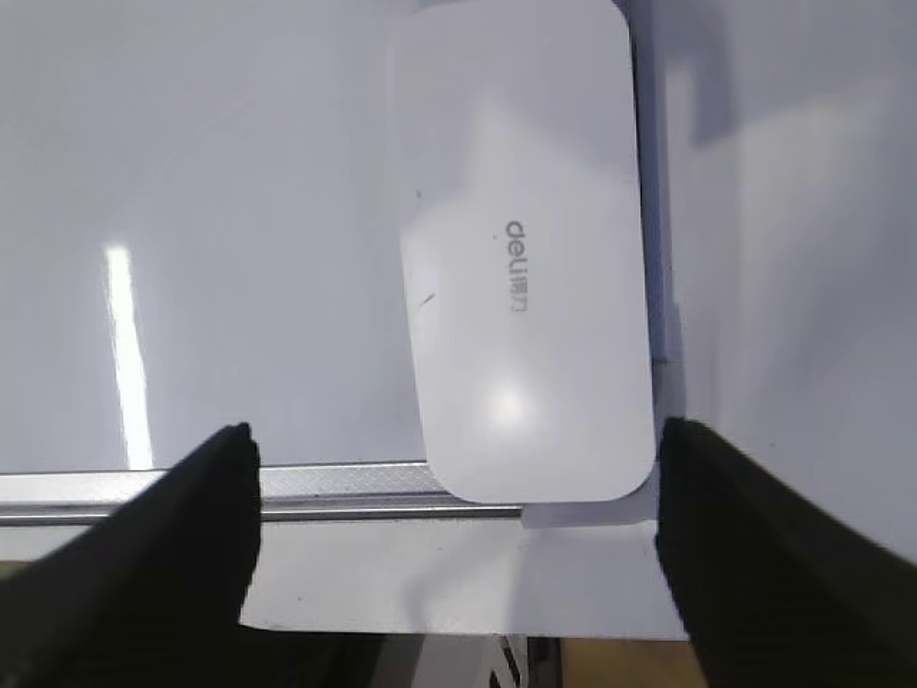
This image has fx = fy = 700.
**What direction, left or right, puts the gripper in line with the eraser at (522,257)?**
right

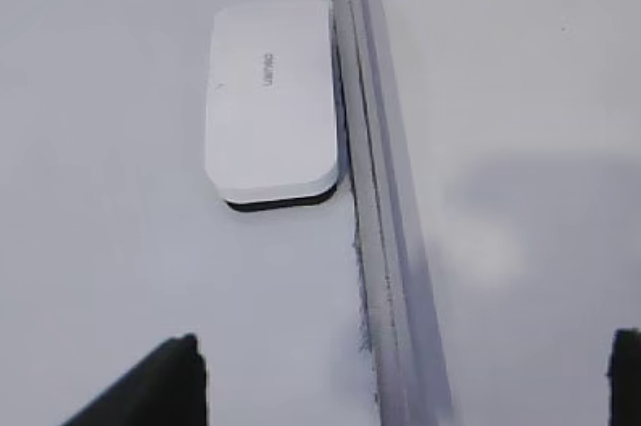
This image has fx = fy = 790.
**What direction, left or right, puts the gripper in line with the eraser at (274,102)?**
left

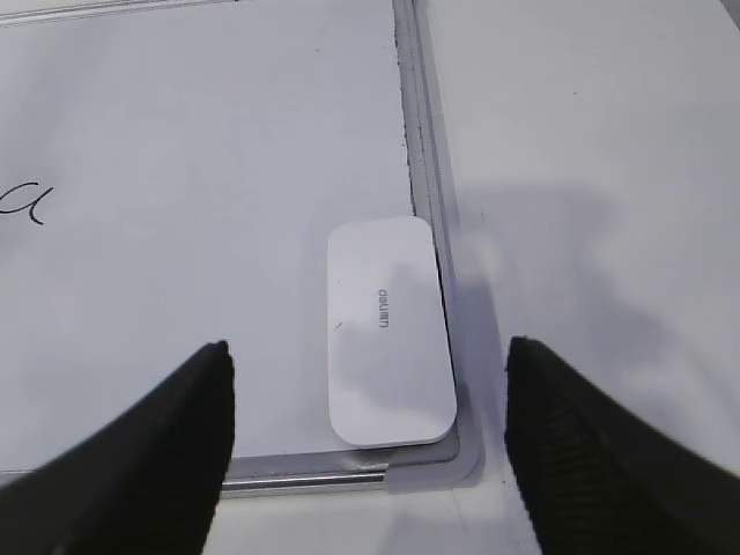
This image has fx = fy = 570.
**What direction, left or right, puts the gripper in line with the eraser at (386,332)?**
right

